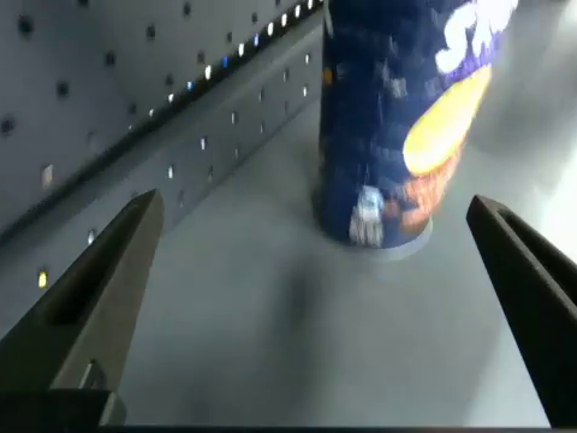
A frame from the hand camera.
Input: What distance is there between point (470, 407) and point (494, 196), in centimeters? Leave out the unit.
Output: 12.9
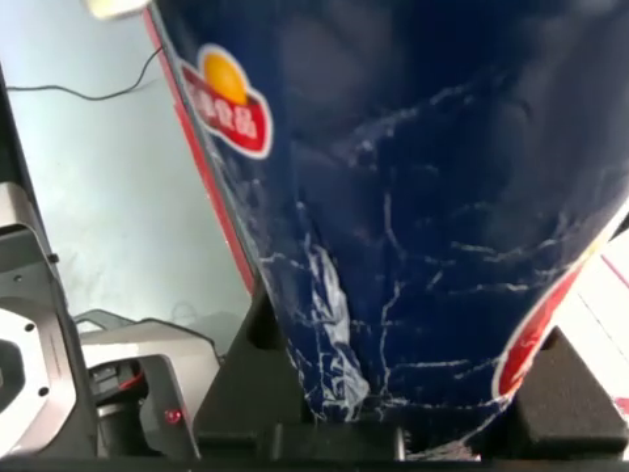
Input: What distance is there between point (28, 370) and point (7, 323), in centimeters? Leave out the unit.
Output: 4.6
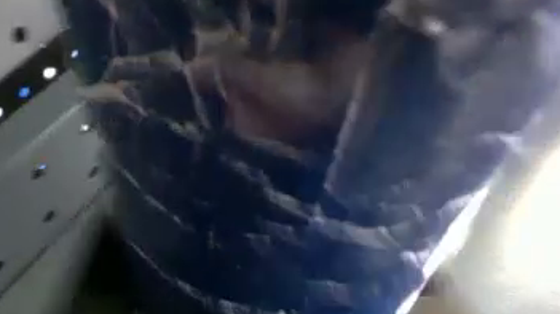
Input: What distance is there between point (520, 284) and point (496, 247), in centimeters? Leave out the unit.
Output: 1.7
